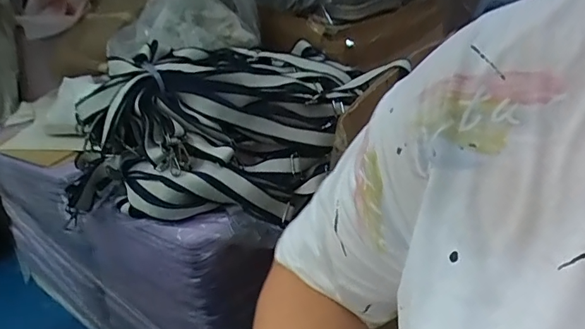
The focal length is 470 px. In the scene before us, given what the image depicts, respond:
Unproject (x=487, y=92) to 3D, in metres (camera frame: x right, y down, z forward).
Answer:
(0.095, -0.035, 0.228)

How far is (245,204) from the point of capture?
0.833 meters

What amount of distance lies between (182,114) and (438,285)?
0.649 m

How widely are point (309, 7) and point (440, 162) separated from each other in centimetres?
83.0

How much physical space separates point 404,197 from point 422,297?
0.056 meters

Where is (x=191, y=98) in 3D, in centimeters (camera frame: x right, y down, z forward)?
(-17.6, -11.5, 81.3)

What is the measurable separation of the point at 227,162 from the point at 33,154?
1.843ft

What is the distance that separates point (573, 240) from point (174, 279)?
713mm

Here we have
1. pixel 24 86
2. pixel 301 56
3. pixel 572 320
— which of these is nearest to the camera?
pixel 572 320

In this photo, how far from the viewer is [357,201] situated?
30.6 centimetres

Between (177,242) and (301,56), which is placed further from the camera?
(301,56)

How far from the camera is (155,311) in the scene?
34.72 inches

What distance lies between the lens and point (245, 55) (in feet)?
3.219

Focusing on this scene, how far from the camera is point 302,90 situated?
918mm

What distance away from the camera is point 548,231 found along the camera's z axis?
0.669 ft

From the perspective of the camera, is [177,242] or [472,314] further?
[177,242]

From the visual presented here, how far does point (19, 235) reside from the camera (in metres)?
1.201

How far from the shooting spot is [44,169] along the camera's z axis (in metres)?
1.024

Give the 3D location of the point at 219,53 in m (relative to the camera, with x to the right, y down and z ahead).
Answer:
(-0.152, -0.231, 0.973)

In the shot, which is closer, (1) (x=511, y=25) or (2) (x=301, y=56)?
(1) (x=511, y=25)

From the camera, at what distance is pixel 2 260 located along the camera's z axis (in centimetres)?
134.7

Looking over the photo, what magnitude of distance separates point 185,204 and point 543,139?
2.174 ft

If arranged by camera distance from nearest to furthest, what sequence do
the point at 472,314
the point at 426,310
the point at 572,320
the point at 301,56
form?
the point at 572,320
the point at 472,314
the point at 426,310
the point at 301,56
